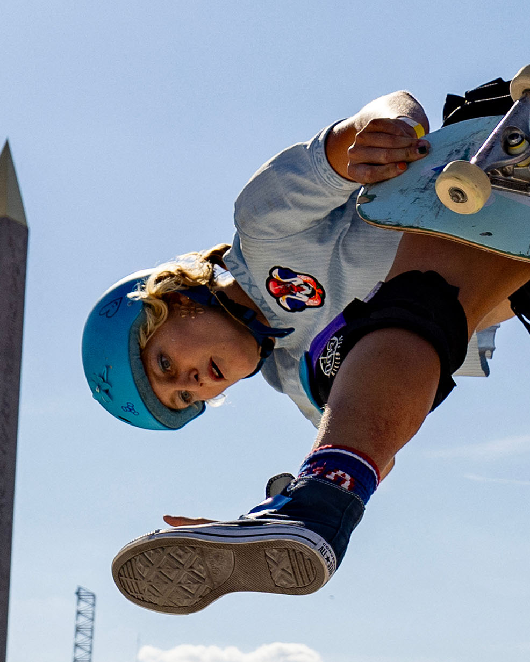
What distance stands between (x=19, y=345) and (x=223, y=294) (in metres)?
14.5

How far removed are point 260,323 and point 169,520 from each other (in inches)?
35.8

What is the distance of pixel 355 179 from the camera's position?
202 centimetres

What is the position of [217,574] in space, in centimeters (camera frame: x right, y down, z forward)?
(-8, 41, 189)

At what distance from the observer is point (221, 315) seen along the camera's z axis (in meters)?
2.70

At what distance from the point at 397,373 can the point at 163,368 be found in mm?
916

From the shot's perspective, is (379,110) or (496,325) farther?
(496,325)

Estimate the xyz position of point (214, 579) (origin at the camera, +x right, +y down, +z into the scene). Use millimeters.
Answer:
(-87, 424, 1898)

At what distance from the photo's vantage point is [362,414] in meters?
1.93

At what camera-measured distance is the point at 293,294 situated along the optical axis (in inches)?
104

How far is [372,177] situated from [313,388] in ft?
1.75

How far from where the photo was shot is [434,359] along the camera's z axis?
6.53 feet

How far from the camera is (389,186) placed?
196 centimetres

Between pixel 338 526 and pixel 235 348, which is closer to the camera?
pixel 338 526

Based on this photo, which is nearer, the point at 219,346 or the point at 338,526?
the point at 338,526

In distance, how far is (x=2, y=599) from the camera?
16.0m

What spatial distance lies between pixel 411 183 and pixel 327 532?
615mm

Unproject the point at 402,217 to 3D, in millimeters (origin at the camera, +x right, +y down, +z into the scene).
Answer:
(231, -190, 1892)

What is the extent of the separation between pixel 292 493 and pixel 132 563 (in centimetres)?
30

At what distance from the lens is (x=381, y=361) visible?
6.40 feet

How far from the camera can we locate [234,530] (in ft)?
5.94
